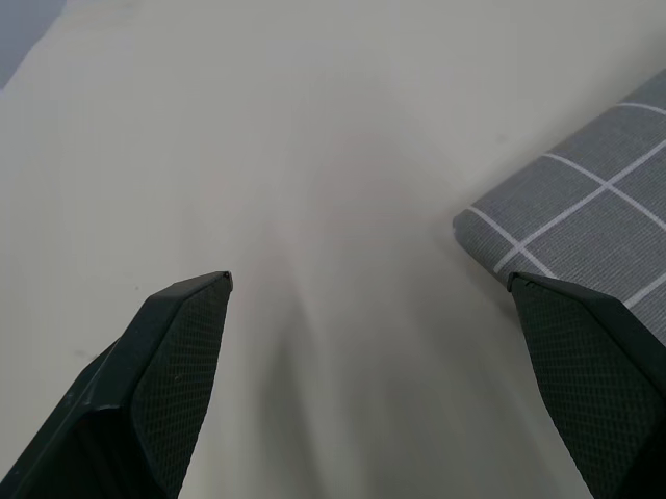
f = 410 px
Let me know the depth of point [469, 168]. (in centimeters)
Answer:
About 17.2 centimeters from the camera.
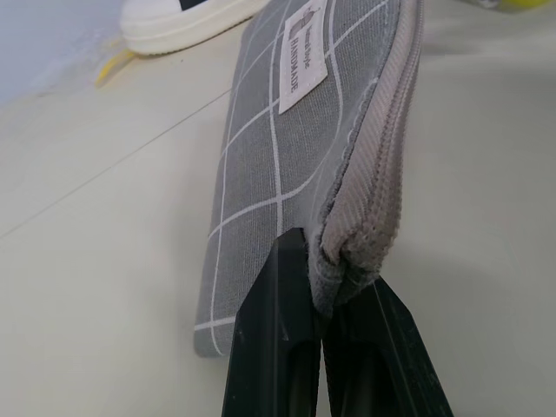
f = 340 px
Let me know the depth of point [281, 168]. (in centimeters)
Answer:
About 11.9 centimeters from the camera.
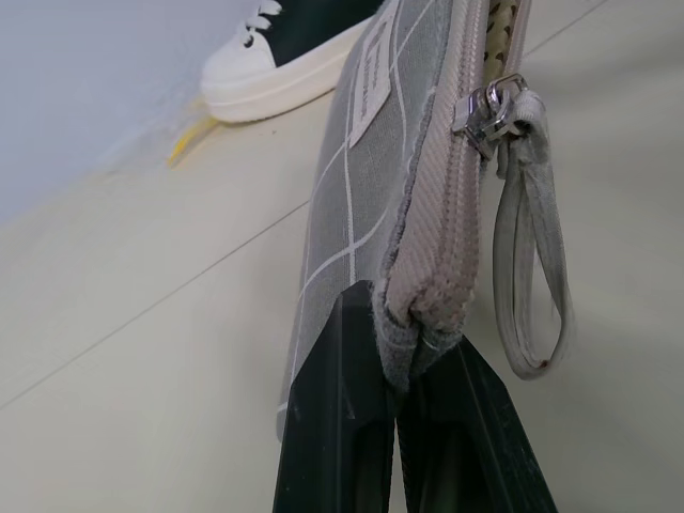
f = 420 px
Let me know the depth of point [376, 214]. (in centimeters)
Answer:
About 11.2 centimeters from the camera.
